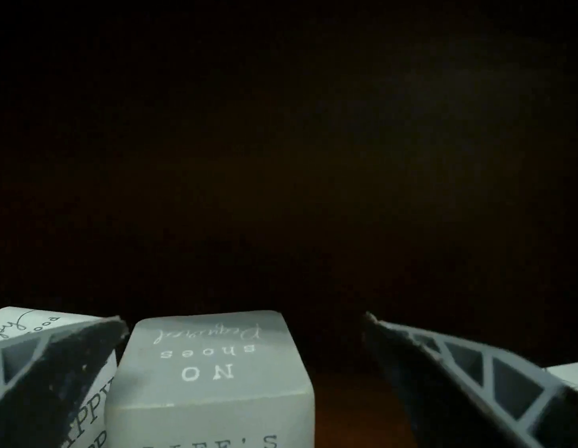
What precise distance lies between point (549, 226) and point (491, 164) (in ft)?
0.21

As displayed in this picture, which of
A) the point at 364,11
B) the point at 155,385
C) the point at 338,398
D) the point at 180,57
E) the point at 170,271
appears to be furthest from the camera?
the point at 170,271

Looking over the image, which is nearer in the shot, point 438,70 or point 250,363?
point 250,363

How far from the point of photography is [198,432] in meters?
0.13

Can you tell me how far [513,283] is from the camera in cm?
29.2

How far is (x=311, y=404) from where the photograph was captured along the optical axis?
137mm

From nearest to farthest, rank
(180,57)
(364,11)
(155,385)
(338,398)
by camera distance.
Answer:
(155,385), (338,398), (364,11), (180,57)

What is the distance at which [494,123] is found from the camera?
27.5 cm

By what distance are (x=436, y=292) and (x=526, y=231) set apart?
0.259ft

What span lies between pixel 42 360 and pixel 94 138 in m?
0.31

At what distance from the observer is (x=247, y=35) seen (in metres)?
0.29

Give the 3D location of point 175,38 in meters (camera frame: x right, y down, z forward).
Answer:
(-0.092, -0.155, 0.303)

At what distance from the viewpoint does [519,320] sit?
296 millimetres

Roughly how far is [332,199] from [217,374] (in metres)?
0.19

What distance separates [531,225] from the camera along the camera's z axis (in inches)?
11.10

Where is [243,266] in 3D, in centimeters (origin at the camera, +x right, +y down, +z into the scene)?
(-3.7, 3.7, 32.8)

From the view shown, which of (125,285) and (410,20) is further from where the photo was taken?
(125,285)

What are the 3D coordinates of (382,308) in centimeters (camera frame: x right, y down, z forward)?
(7.6, 6.7, 31.4)

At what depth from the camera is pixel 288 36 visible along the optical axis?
288 millimetres

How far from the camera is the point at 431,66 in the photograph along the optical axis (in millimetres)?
276

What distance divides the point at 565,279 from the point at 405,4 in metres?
0.23

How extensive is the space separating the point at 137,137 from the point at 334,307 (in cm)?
22.3

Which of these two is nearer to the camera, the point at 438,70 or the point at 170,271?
the point at 438,70
